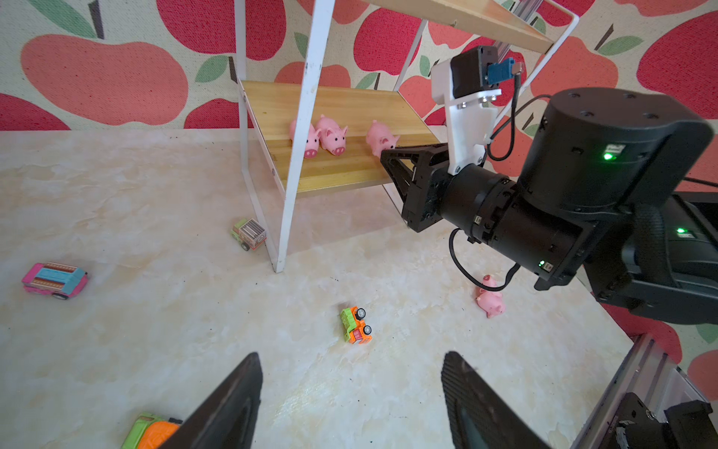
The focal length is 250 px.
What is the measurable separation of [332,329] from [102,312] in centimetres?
27.0

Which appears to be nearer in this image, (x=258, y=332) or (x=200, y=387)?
(x=200, y=387)

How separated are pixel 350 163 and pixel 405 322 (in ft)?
0.82

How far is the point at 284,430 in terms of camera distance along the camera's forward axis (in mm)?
281

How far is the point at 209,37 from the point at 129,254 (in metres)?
0.34

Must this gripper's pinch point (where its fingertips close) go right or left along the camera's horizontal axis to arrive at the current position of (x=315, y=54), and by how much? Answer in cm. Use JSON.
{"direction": "left", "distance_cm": 2.4}

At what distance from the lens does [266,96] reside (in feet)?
1.12

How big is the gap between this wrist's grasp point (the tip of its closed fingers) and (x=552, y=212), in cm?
16.2

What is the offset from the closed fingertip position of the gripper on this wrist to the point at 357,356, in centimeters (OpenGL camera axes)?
(0.6, -12.8, -25.5)

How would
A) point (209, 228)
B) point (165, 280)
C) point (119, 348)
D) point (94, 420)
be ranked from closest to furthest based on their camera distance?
1. point (94, 420)
2. point (119, 348)
3. point (165, 280)
4. point (209, 228)

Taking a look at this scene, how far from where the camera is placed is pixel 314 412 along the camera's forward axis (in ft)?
0.98

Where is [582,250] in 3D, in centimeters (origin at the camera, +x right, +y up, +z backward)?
(16.3, -2.1, -17.9)

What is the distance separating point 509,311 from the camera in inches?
19.07

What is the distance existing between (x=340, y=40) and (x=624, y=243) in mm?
546

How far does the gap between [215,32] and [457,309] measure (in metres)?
0.60

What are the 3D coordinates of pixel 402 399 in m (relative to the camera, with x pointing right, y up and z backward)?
(0.065, -0.227, -0.338)

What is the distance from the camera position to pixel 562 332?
500mm

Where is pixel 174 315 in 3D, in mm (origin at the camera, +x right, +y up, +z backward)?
(-219, -110, -307)

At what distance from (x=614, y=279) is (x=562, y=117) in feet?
0.37

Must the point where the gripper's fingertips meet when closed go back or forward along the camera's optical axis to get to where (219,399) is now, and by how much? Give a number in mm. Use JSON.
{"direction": "back", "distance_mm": 25}

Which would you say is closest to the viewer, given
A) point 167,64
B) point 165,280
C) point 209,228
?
point 165,280

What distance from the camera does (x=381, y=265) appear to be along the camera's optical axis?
449mm

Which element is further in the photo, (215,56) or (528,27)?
(215,56)

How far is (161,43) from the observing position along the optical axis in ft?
1.27

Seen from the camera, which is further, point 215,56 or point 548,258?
point 215,56

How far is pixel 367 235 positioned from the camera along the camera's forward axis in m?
0.48

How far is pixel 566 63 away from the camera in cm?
61.6
